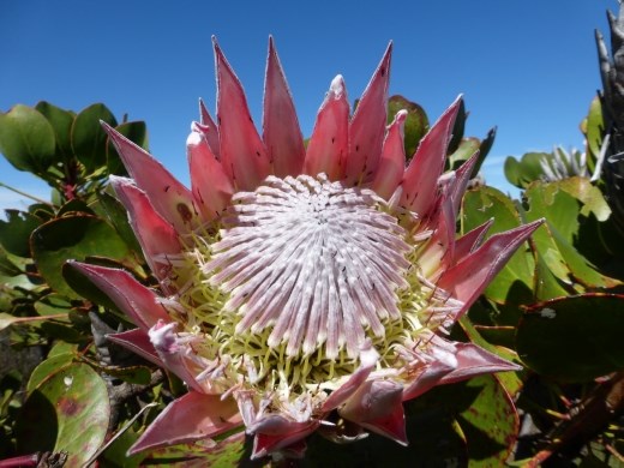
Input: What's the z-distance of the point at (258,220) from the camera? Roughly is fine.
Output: about 0.36 m
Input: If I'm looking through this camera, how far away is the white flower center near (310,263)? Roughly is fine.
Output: about 0.34 m
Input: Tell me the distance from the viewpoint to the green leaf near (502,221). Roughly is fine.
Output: about 0.36 m
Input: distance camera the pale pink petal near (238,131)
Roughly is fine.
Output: about 0.35 m
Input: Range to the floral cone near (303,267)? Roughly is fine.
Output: about 0.34 m
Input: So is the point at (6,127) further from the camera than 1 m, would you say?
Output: no
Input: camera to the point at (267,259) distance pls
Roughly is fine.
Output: about 0.35 m
